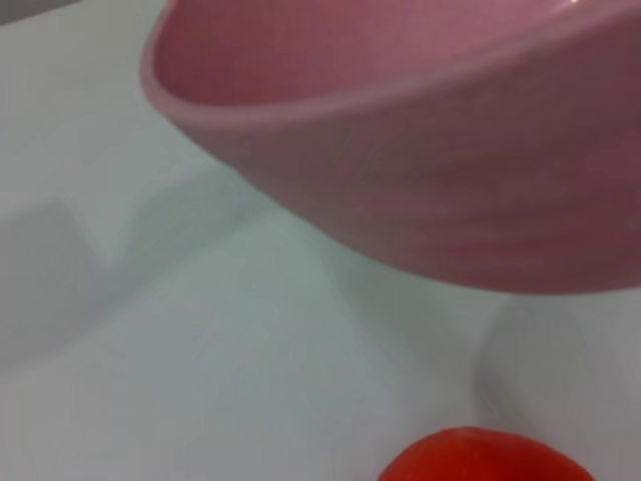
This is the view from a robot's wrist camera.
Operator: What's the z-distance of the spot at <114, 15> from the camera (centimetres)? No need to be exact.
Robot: Approximately 54cm.
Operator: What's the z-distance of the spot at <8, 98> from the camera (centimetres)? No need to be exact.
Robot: Approximately 46cm.
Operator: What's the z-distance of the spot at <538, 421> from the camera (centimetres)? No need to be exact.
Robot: Approximately 23cm.
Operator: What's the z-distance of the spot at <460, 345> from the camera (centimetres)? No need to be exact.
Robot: Approximately 26cm.
